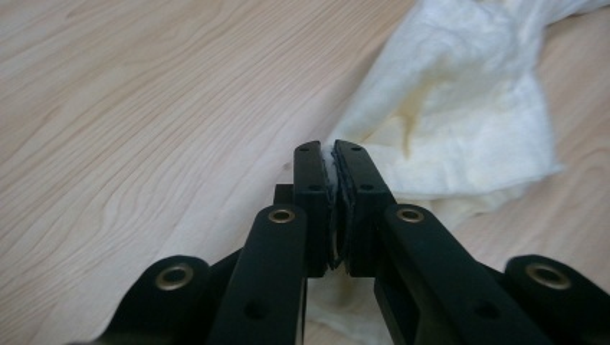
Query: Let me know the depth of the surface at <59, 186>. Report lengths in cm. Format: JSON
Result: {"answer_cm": 16.0}
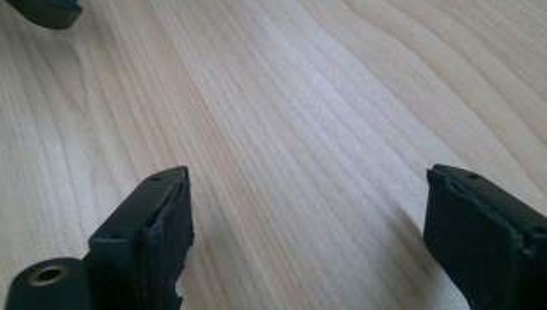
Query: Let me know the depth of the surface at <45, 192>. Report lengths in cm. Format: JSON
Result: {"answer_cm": 11.4}
